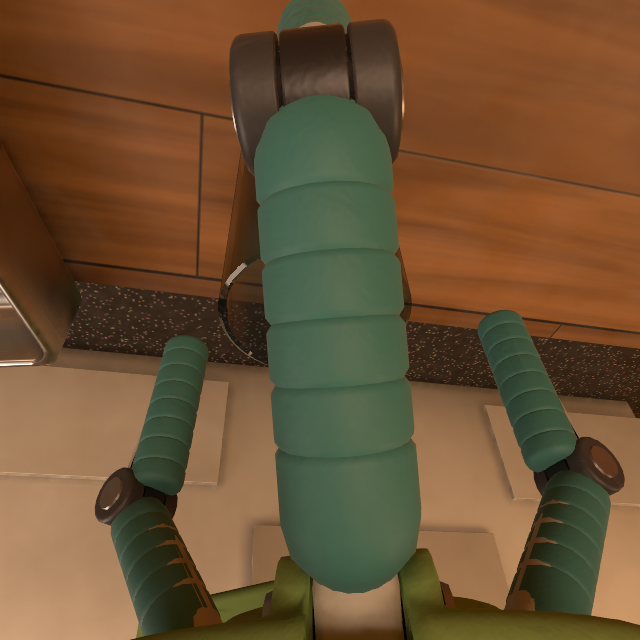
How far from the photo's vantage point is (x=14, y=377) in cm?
155.5

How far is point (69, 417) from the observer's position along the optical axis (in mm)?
1504

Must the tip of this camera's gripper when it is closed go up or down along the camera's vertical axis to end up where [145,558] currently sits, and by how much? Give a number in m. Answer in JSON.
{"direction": "down", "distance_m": 0.066}

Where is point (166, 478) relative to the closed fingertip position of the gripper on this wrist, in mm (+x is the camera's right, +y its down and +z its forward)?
(-43, 56, -12)

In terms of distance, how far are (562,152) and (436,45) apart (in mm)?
103

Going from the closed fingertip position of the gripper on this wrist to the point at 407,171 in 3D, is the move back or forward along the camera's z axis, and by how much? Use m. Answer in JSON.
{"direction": "forward", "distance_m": 0.151}

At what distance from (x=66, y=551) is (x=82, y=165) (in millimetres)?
1345

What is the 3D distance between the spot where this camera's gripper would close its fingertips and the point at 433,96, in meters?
0.167

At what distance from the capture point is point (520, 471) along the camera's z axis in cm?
172.5

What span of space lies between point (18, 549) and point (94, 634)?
0.308m

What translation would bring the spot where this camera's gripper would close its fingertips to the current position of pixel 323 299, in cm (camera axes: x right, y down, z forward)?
(-0.4, 1.4, -9.1)

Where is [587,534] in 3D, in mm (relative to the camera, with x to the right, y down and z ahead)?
(55, 44, 97)

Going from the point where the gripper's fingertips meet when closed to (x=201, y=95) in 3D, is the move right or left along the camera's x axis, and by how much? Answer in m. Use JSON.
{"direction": "left", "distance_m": 0.066}

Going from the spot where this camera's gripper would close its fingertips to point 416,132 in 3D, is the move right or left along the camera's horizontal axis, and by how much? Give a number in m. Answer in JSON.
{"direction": "right", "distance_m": 0.050}

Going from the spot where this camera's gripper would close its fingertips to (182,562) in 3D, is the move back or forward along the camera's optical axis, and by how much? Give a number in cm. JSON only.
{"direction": "back", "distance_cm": 3.2}

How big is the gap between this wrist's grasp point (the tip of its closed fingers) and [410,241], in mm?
202

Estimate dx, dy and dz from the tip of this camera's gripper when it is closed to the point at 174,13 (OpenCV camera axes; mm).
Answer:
(-71, -126, 86)

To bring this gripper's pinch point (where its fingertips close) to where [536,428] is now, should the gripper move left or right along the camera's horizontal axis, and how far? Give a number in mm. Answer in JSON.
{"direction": "right", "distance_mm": 50}

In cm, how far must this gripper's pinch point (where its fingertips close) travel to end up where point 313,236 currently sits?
9.2

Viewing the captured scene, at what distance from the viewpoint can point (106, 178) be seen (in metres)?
0.278
